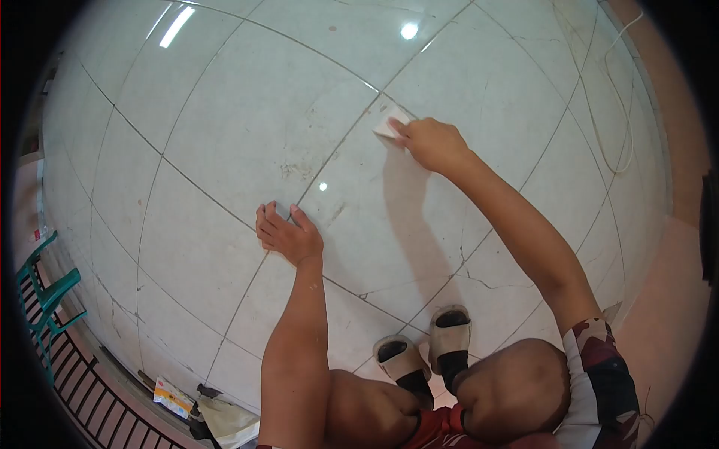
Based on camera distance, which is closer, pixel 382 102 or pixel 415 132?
pixel 415 132

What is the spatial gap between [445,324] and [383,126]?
1.653 feet

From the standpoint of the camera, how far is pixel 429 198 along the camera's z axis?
0.482 m

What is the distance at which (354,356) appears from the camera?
595 millimetres

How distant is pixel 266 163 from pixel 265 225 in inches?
5.14

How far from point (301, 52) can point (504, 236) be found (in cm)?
51.3

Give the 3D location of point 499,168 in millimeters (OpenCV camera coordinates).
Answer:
(316, -140, 465)

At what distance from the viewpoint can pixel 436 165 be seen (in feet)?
1.044

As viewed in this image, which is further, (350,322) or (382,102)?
(350,322)

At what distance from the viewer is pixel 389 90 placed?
0.411 m

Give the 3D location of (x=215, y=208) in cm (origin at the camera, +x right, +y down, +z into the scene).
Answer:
(-35.9, -4.6, 46.6)

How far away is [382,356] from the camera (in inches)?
22.55

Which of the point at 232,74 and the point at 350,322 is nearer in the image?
the point at 232,74

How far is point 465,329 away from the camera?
1.777 feet

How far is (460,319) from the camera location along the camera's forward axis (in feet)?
1.802

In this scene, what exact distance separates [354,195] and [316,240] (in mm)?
123

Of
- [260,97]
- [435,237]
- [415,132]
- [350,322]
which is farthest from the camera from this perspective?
[350,322]

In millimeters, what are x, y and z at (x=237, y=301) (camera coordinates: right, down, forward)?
(-349, 201, 534)

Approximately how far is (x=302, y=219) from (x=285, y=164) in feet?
0.394

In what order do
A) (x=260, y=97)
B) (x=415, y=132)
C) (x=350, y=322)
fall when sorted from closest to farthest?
(x=415, y=132) < (x=260, y=97) < (x=350, y=322)

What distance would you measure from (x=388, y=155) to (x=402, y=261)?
238 mm

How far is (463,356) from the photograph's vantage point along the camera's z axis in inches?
21.55

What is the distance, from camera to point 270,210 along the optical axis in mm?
435
